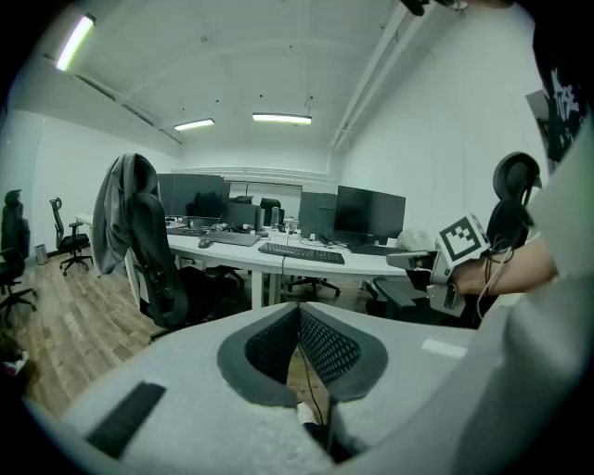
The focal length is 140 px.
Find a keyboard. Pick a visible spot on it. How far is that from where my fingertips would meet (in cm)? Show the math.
Where the fingertips would meet: at (306, 298), depth ~ 11.0 cm
Keyboard: at (302, 252), depth ~ 70.8 cm
Forward = object depth - fingertip depth = 70.8 - 11.0 = 59.8 cm
Right of the fingertips ~ 1.7 cm
Down from the fingertips ~ 4.1 cm
Distance = sqrt(forward**2 + right**2 + down**2) = sqrt(59.8**2 + 1.7**2 + 4.1**2) = 60.0 cm
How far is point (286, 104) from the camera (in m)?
2.351
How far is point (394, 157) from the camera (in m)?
1.487
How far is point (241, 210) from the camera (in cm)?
114.8
